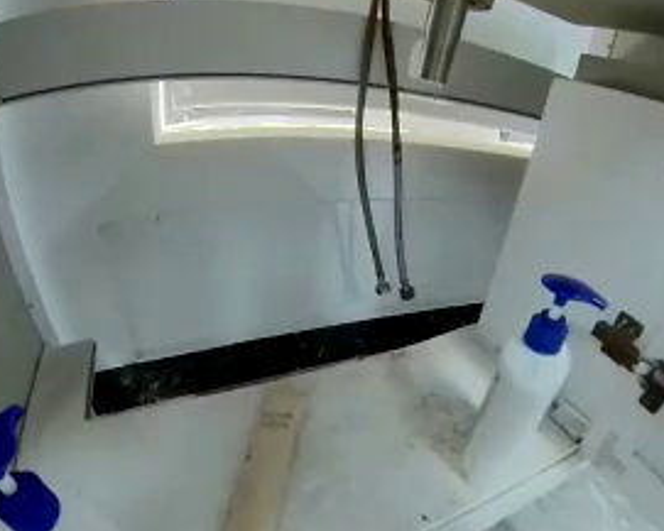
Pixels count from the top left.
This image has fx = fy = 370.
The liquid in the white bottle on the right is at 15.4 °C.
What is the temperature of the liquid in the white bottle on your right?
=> 15.4 °C
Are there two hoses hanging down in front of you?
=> Yes, two hoses.
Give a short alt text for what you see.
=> Pump bottles and hanging hoses in a white cabinet
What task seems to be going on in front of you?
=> Some plumbing work seems to be under way inside a cabinet, perhaps connecting the loose hoses.
Tell me which of point (x=594, y=270) and the pump bottle at pixel (x=525, y=375) sits nearer to the lens.
=> the pump bottle at pixel (x=525, y=375)
